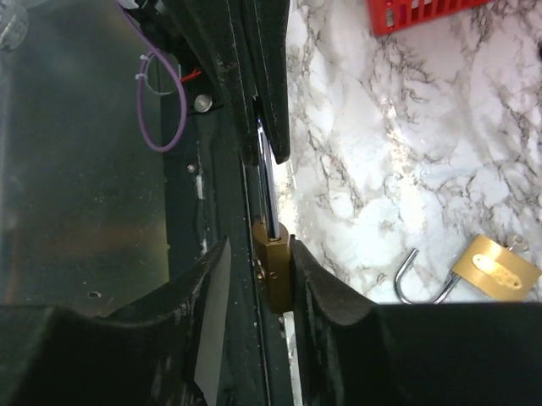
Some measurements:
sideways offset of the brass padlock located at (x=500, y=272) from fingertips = right 23.8 cm
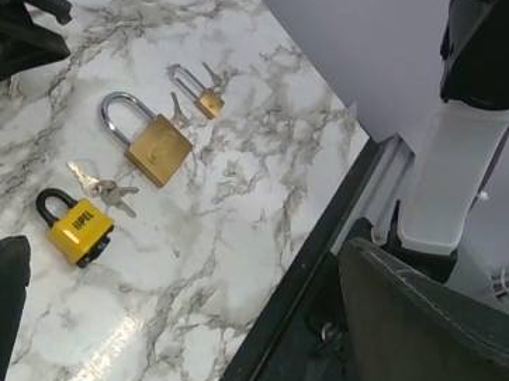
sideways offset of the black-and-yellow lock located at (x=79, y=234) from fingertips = left 9.6 cm
